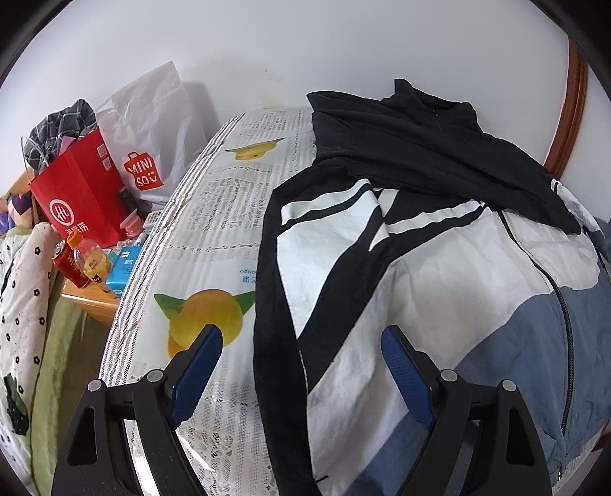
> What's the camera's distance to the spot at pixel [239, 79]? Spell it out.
Thirty-six centimetres.
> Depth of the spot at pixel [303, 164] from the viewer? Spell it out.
Twenty-seven centimetres.
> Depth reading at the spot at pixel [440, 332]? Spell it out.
Thirteen centimetres.
